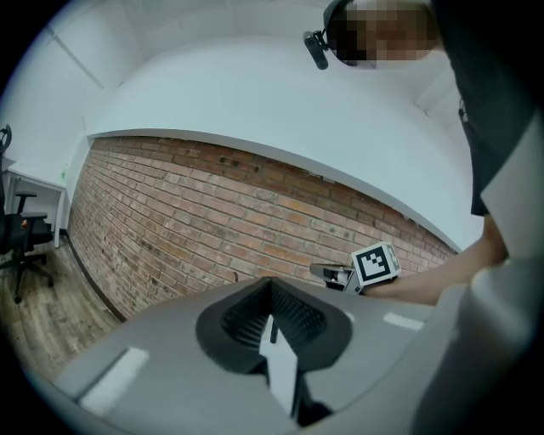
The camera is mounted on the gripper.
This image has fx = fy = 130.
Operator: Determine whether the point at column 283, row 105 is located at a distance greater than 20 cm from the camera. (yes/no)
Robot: yes
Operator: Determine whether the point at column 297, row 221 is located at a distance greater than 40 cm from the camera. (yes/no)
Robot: yes
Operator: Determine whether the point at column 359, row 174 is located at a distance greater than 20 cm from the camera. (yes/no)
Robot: yes
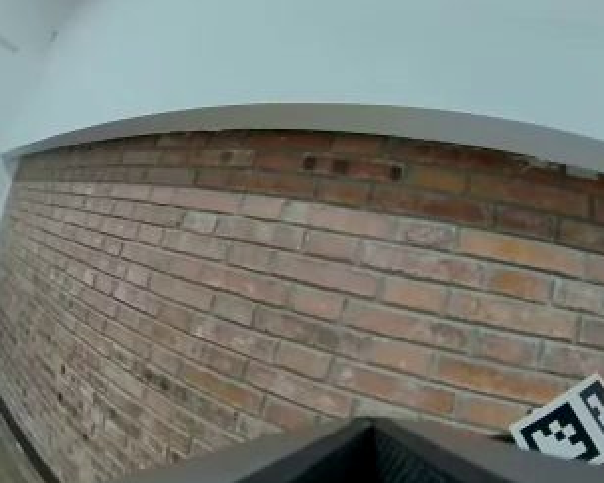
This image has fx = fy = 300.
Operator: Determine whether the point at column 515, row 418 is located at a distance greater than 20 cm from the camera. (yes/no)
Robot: yes
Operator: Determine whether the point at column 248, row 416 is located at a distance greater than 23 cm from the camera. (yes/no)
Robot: yes
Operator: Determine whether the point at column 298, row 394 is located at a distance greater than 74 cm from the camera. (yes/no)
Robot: no
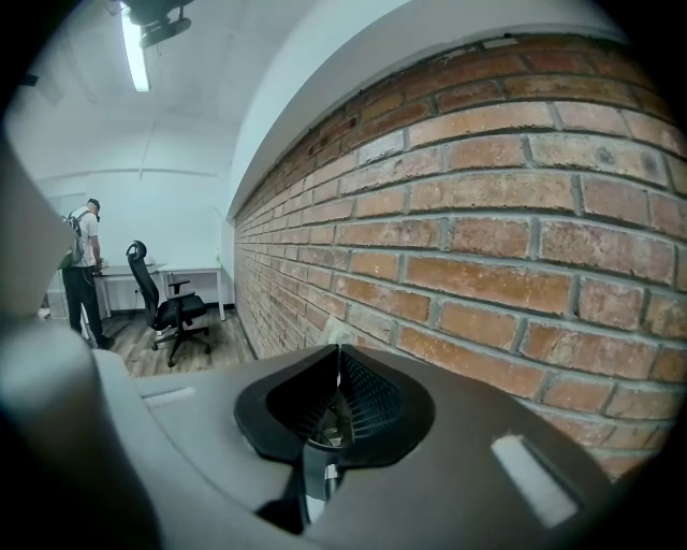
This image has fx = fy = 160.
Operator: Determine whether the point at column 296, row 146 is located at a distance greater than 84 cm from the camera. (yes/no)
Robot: no
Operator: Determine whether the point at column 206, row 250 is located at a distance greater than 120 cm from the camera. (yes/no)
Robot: yes
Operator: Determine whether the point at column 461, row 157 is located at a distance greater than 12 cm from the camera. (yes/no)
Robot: yes
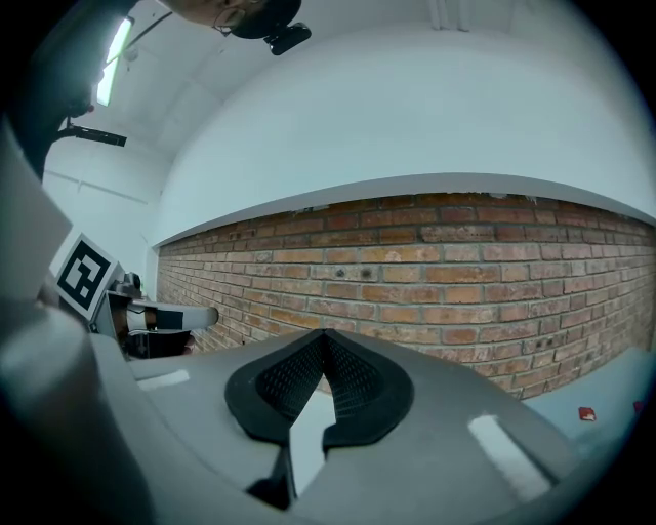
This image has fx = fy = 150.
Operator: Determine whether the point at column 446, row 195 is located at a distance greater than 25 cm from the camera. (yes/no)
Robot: yes
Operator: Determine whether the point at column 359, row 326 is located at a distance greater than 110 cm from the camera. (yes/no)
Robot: no
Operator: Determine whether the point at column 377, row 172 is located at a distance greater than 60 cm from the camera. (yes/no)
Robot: no
